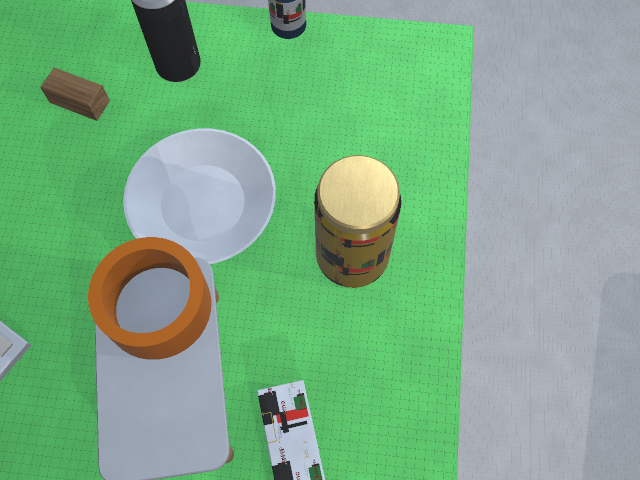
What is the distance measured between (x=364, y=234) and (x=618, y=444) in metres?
1.108

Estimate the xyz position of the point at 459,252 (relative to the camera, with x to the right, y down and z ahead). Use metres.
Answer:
(0.146, 0.013, 0.761)

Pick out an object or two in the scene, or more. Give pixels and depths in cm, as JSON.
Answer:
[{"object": "plate", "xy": [201, 193], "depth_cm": 78.4}]

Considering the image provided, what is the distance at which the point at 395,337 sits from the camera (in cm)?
72.6

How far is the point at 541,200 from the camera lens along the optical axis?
1684 mm

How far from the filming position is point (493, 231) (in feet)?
5.432

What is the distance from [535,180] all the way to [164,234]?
1163mm

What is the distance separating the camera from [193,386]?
0.642 meters

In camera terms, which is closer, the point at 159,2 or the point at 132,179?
the point at 159,2

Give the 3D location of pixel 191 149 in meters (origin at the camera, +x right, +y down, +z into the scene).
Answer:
(-0.140, -0.099, 0.794)

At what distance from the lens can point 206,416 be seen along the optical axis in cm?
63.2

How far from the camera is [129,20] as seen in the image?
0.877 metres

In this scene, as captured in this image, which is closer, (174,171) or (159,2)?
(159,2)

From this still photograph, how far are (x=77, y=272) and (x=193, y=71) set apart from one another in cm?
26.3

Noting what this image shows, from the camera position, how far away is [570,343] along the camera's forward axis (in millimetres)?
1556

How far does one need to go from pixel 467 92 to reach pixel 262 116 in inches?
9.30

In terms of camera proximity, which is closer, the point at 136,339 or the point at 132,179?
the point at 136,339

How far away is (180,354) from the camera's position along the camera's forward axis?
65.3cm
